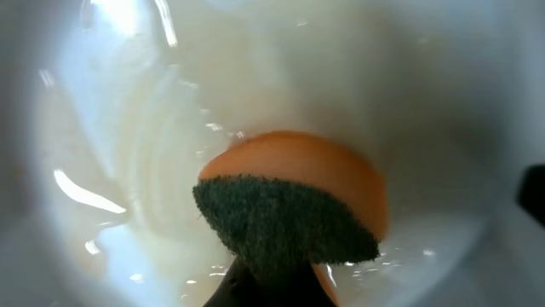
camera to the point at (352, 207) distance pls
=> ~84 mm.
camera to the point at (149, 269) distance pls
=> ~102 mm.
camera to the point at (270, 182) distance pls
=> ~77 mm.
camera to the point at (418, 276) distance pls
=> ~110 mm.
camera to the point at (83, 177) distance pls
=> ~89 mm.
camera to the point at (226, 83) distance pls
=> ~82 mm.
